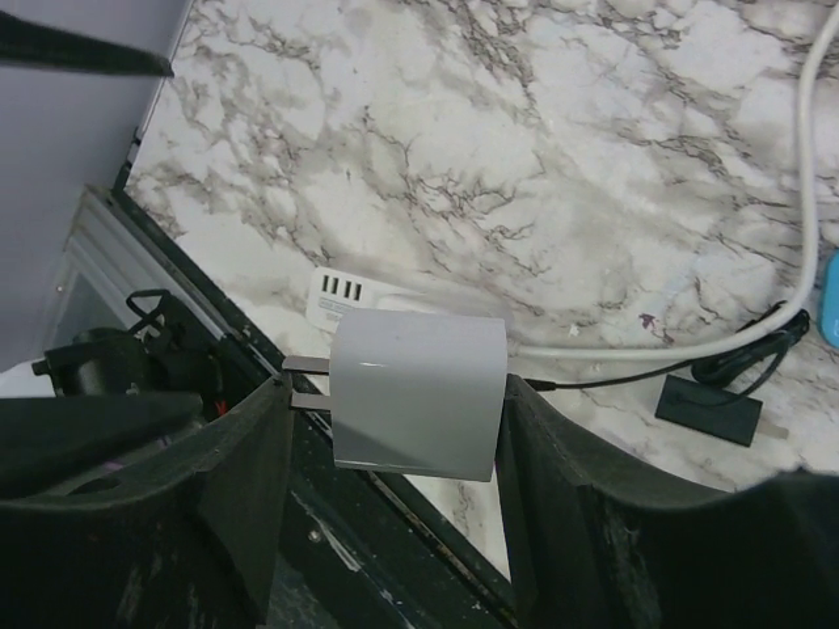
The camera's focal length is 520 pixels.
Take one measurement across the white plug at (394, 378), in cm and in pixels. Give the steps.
Real size ≈ 4.2 cm
Opposite edges: (386, 471), (400, 312)
Size in the image = sqrt((400 - 386)^2 + (471 - 312)^2) = 160 px
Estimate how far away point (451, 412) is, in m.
0.12
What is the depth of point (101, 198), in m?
0.60
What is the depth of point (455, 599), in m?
0.40
